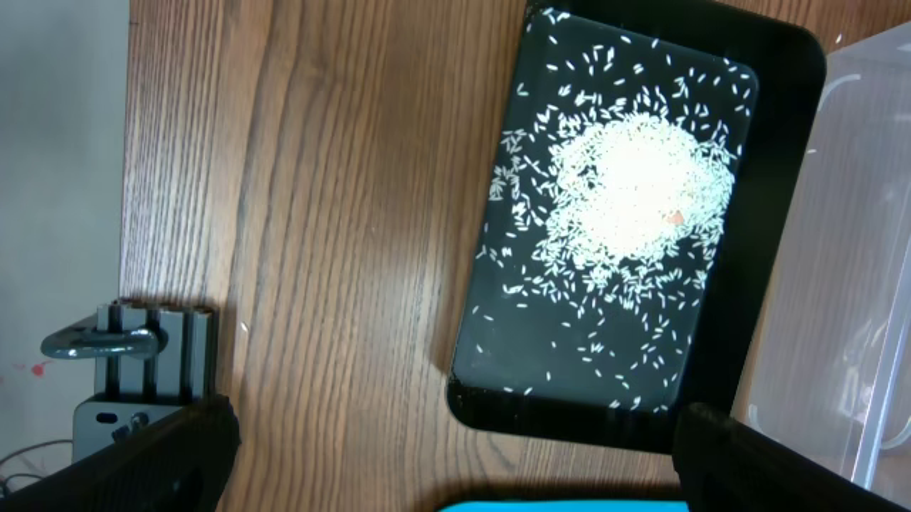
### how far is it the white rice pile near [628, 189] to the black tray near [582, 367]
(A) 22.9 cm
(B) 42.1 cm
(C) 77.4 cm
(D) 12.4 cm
D

